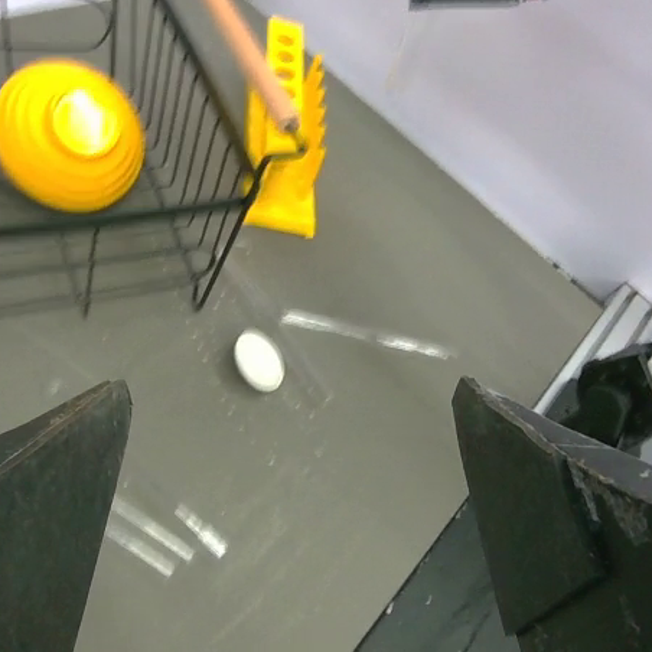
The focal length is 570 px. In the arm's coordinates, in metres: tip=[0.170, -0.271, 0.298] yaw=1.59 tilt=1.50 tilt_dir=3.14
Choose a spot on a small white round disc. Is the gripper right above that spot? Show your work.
Small white round disc: at (257, 357)
Spot straight below the gripper: (160, 592)
Offset right in the picture ≈ 0.055 m
Offset up in the picture ≈ 0.182 m
Picture right, in the arm's axes = (cos(yaw), sin(yaw)) = (cos(1.59), sin(1.59)) = (-0.019, 1.000)
Picture up, in the arm's axes = (-sin(yaw), cos(yaw)) = (-1.000, -0.019)
Move = offset right × picture right + offset up × picture up = 0.055 × (-0.019, 1.000) + 0.182 × (-1.000, -0.019) = (-0.183, 0.052) m
Goal = tip + move = (0.170, -0.271) + (-0.183, 0.052) = (-0.013, -0.219) m
Length of the move = √((-0.183)² + 0.052²) = 0.190 m
Lined up (within 0.02 m)? 0.190 ≥ 0.02, so no
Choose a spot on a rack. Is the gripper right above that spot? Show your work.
Rack: at (168, 237)
Spot straight below the gripper: (160, 592)
Offset right in the picture ≈ -0.034 m
Offset up in the picture ≈ 0.303 m
Picture right, in the arm's axes = (cos(yaw), sin(yaw)) = (cos(1.59), sin(1.59)) = (-0.019, 1.000)
Picture up, in the arm's axes = (-sin(yaw), cos(yaw)) = (-1.000, -0.019)
Move = offset right × picture right + offset up × picture up = -0.034 × (-0.019, 1.000) + 0.303 × (-1.000, -0.019) = (-0.302, -0.040) m
Goal = tip + move = (0.170, -0.271) + (-0.302, -0.040) = (-0.132, -0.311) m
Length of the move = √((-0.302)² + (-0.040)²) = 0.305 m
Lined up (within 0.02 m)? 0.305 ≥ 0.02, so no
